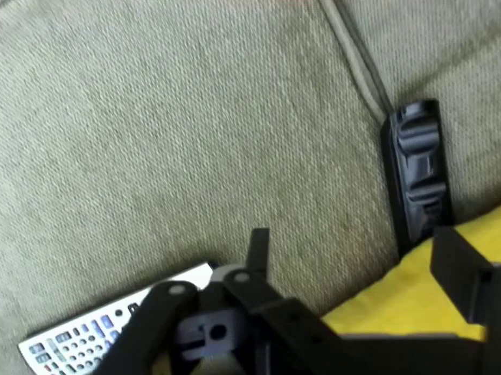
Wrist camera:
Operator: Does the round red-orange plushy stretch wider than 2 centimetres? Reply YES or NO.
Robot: No round red-orange plushy in view, so I can't say.
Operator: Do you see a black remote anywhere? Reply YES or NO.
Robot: YES.
